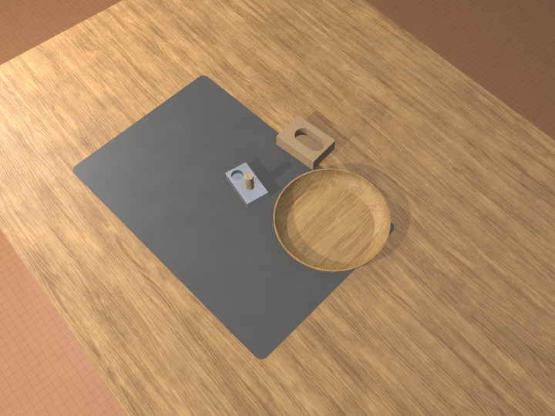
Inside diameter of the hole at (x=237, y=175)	2.3 centimetres
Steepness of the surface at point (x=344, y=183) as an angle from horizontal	36 degrees
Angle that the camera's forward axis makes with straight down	29 degrees
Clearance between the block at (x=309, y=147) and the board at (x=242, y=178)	8.1 centimetres
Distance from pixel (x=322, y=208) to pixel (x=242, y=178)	16.3 centimetres
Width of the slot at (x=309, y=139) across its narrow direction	3.4 centimetres
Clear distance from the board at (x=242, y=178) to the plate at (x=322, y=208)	2.5 centimetres
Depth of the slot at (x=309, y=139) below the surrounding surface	2.1 centimetres
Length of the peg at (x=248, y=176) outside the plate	3.7 centimetres
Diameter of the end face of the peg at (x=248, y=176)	1.6 centimetres
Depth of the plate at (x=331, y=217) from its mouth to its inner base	2.7 centimetres
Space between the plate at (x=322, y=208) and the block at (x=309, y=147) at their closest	1.9 centimetres
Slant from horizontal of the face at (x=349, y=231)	0 degrees
